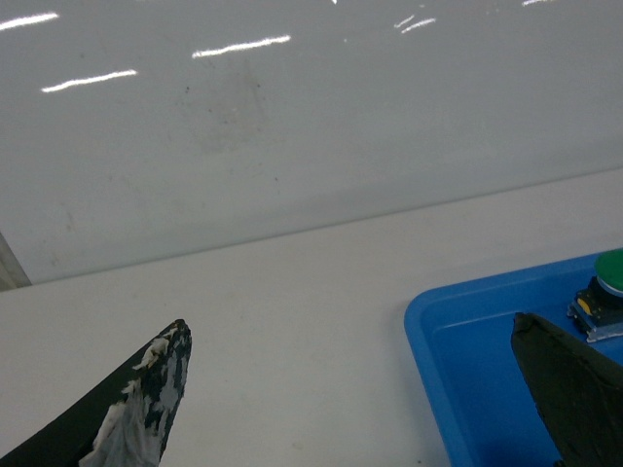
So in this frame, is the gripper off to the left or the right of the green-capped button?

left

So in this frame, is the shallow blue tray near (458, 325) off to the right or the left of the gripper?

right

Moving the gripper 9cm ahead, are its fingertips left short of the green-capped button? Return a boolean.

true

Advancing 10cm: do the gripper fingertips stop short of the shallow blue tray near (458, 325)? Return a boolean.

true

